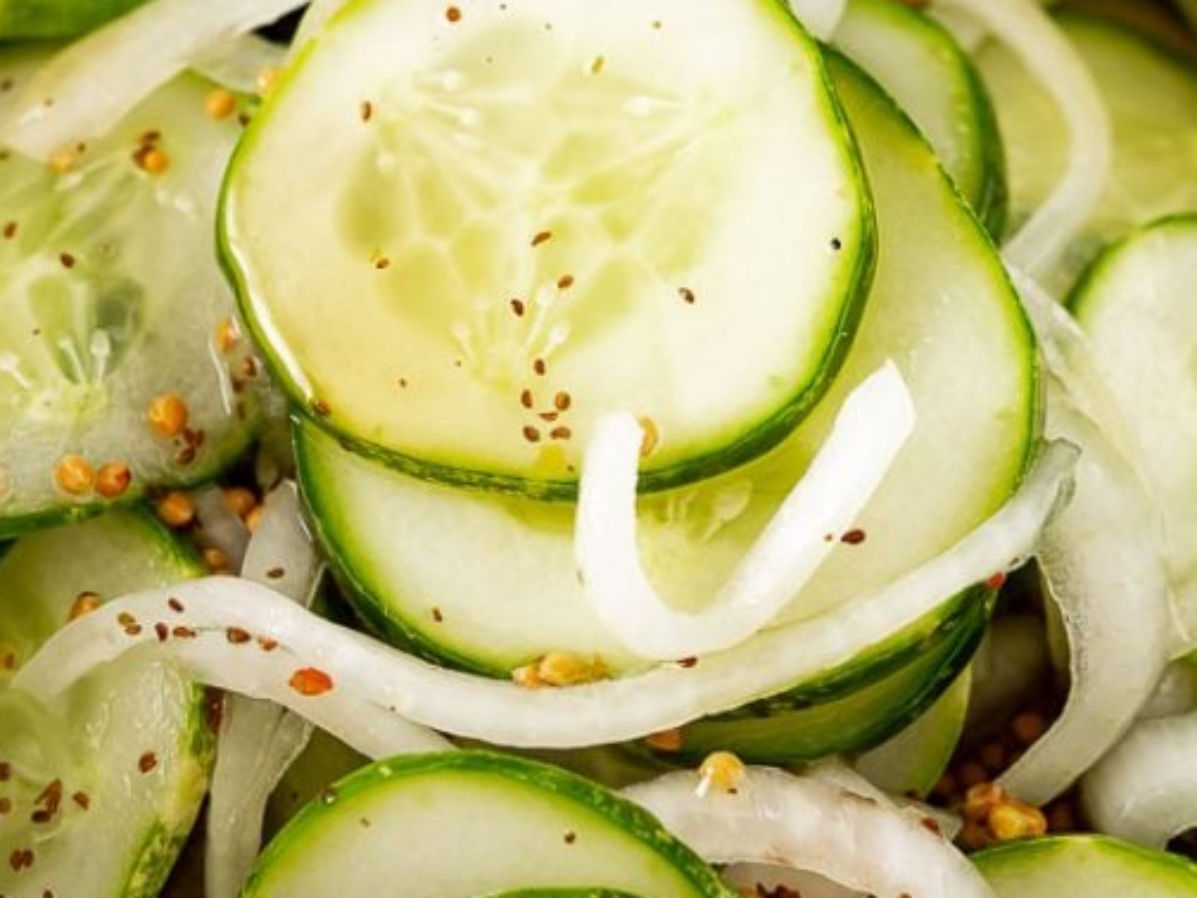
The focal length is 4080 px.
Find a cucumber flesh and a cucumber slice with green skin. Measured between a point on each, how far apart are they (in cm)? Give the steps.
Cucumber flesh: at (552, 198), depth ≈ 28.4 cm
Cucumber slice with green skin: at (706, 528), depth ≈ 28.3 cm
Gap across the image ≈ 2.5 cm
Depth gap = 28.4 - 28.3 = 0.1 cm
Total distance = √(gap across the image² + depth gap²) = √(2.5² + 0.1²) = 2.5 cm
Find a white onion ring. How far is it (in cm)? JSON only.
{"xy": [222, 10], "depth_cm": 30.5}
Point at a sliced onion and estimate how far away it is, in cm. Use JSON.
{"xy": [518, 711], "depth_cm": 27.7}
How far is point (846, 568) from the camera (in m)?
0.28
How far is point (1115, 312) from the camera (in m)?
0.29
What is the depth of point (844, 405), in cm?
28.0
